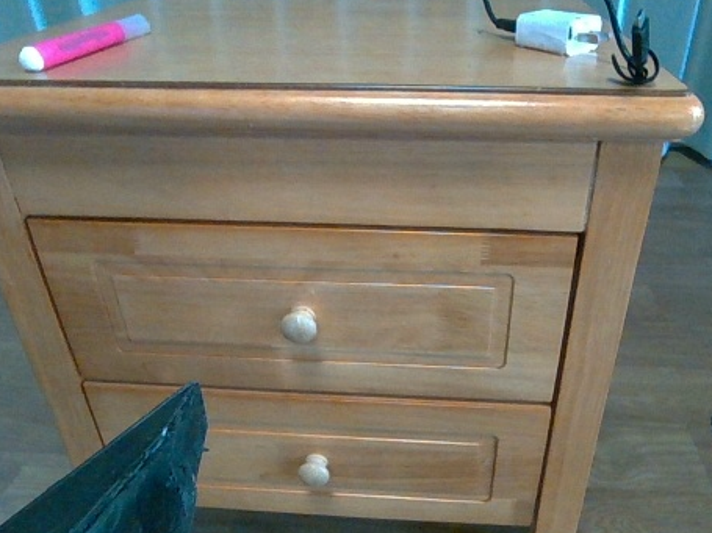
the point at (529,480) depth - 51.1 cm
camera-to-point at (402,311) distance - 43.4 cm
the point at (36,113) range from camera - 37.9 cm
